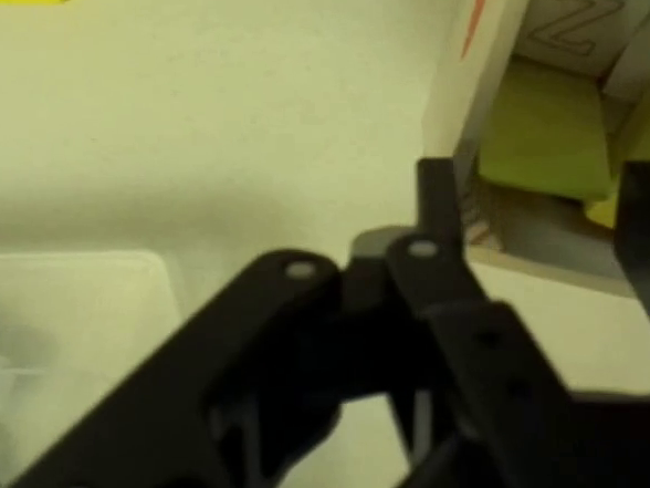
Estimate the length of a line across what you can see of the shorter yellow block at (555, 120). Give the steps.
Real span ≈ 3.0 cm
Edge pixels: (540, 193), (566, 72)
Span in the image = √((566 − 540)² + (193 − 72)²) = 124 px
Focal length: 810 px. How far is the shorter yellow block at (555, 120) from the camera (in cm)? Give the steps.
Depth = focal length × real span / span in the image = 810 × 3.0 / 124 = 19.6 cm
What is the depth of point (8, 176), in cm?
25.2
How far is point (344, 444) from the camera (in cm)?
30.2
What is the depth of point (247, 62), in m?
0.230
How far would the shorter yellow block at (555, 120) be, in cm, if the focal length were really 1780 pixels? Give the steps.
Depth = focal length × real span / span in the image = 1780 × 3.0 / 124 = 43.1 cm
